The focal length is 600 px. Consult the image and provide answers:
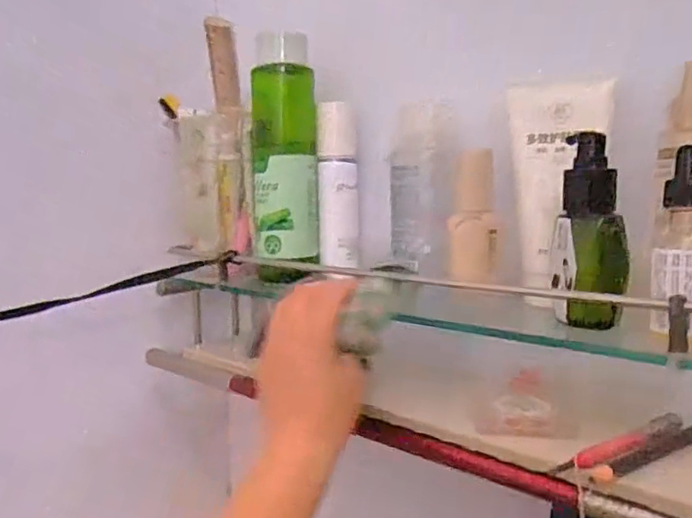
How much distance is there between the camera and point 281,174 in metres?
0.52

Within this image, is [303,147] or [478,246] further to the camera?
[303,147]

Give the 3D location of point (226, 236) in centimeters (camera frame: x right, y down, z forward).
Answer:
(-11.6, -2.2, 58.1)

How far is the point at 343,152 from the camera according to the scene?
539mm

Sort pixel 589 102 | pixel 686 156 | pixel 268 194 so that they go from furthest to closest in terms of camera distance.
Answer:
pixel 268 194 > pixel 589 102 > pixel 686 156

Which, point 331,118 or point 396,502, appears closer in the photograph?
point 331,118

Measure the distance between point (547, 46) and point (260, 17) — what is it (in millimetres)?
240

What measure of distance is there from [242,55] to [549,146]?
27.8cm

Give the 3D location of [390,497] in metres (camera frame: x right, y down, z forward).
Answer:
(0.047, 0.252, 0.631)

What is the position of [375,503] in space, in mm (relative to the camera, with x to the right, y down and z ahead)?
(31, 258, 631)

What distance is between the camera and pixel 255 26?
51.8 cm

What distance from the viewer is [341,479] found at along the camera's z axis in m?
0.63

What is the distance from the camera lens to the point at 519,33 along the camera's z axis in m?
0.45

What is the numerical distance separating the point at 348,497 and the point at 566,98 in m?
0.45

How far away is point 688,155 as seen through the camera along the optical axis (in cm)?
31.5

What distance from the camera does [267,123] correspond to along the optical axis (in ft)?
1.77

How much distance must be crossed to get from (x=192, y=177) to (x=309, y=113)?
12.9cm

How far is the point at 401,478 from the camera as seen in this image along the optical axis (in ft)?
2.08

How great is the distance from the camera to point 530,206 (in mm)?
417

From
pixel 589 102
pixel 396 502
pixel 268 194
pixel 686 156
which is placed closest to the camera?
pixel 686 156

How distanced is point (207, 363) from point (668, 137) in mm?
484

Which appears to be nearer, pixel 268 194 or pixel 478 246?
pixel 478 246

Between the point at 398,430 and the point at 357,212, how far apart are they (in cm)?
22.0
